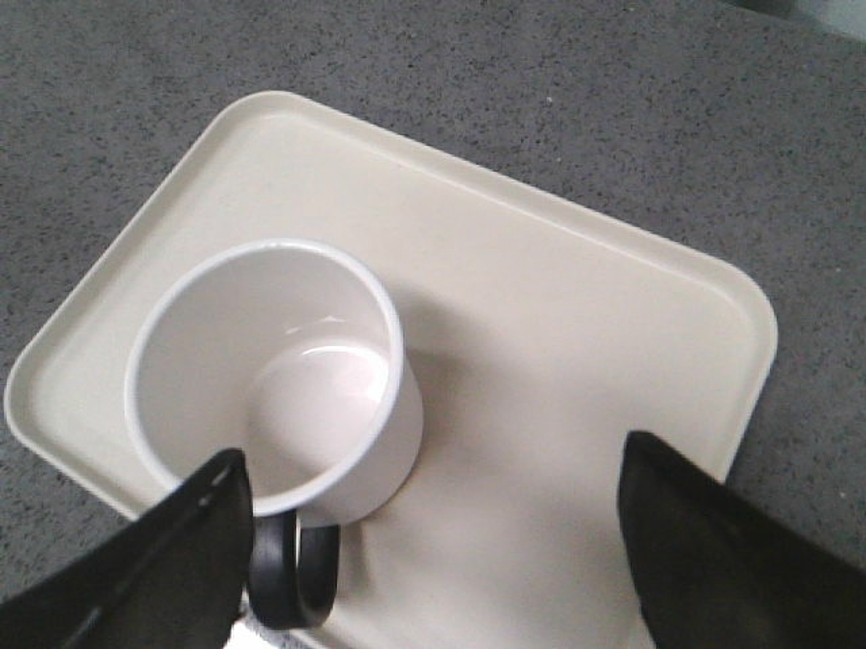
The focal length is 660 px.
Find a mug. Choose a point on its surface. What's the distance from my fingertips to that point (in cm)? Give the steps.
Where the fingertips would meet: pixel (445, 491), depth ≈ 11.7 cm
Mug: pixel (268, 354), depth ≈ 30.5 cm
Forward = object depth - fingertip depth = 30.5 - 11.7 = 18.8 cm
Right of the fingertips ≈ -7.6 cm
Down from the fingertips ≈ -1.1 cm
Straight-line distance = sqrt(forward^2 + right^2 + down^2) = sqrt(18.8^2 + (-7.6)^2 + (-1.1)^2) = 20.3 cm
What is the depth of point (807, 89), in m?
0.35
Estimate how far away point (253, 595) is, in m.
0.21
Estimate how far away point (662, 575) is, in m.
0.10
